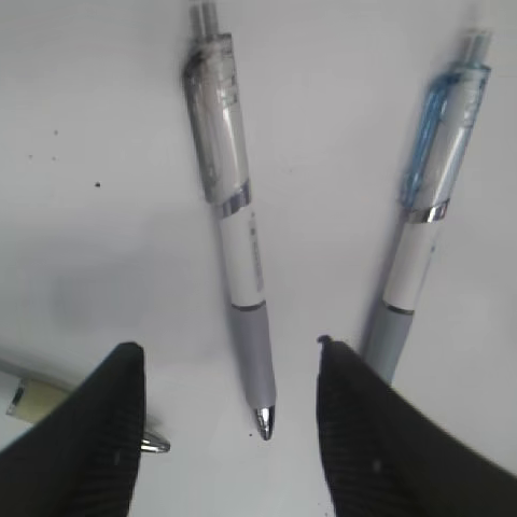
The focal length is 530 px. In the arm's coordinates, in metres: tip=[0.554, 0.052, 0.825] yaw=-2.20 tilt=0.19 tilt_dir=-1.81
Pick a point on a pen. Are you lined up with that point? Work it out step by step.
Pen: pixel (456, 92)
Spot straight below the gripper: (200, 283)
Gap right in the picture ≈ 0.081 m
Gap up in the picture ≈ 0.062 m
Picture right, in the arm's axes = (cos(yaw), sin(yaw)) = (cos(-2.20), sin(-2.20)) = (-0.589, -0.808)
Picture up, in the arm's axes = (-sin(yaw), cos(yaw)) = (0.808, -0.589)
Move = gap right · picture right + gap up · picture up = 0.081 · (-0.589, -0.808) + 0.062 · (0.808, -0.589) = (0.002, -0.102) m
New position = tip + move = (0.554, 0.052) + (0.002, -0.102) = (0.556, -0.050) m
Length of the move = √(0.002² + (-0.102)²) = 0.102 m
Lined up (within 0.02 m)? 0.102 ≥ 0.02, so no
